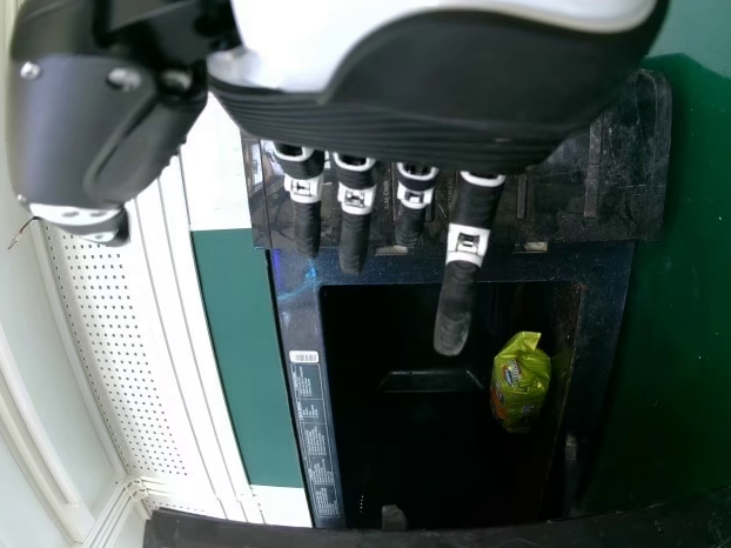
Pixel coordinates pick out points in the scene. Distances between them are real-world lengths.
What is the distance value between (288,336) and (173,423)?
56.9cm

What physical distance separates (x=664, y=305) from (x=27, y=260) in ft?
2.706

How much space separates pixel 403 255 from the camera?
0.879ft

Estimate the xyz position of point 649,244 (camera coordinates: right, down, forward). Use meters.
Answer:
(0.188, -0.017, 0.246)

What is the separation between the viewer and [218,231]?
61.6 centimetres

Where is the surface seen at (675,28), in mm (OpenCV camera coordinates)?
(188, -146, 188)

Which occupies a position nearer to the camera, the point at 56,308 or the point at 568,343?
the point at 568,343

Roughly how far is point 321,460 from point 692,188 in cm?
32.4

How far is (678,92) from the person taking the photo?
0.651ft

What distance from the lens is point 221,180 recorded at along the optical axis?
0.593m

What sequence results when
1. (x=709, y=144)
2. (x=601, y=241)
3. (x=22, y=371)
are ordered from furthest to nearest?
(x=22, y=371) > (x=601, y=241) > (x=709, y=144)

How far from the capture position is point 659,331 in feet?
0.772

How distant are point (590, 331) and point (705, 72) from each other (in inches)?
7.21

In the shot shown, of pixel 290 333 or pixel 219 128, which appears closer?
pixel 290 333

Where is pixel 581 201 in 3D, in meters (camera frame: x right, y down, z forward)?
(0.124, -0.041, 0.227)

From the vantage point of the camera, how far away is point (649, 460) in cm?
23.5

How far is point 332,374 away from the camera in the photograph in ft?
1.015

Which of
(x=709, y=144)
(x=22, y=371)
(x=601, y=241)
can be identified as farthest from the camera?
(x=22, y=371)

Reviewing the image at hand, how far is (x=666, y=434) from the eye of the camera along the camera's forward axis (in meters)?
0.219

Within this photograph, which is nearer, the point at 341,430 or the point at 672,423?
the point at 672,423

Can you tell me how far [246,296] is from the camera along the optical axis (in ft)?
2.105

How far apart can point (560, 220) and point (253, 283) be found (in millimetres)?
492

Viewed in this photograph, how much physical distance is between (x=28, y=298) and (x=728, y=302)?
2.767 ft
